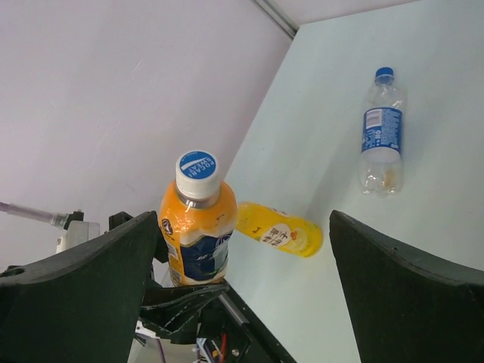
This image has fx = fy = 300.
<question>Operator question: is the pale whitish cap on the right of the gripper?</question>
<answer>no</answer>
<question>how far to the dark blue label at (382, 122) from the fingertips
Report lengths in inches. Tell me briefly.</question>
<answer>About 16.1 inches.</answer>
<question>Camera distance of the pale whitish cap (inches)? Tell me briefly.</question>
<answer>7.6 inches or so.</answer>
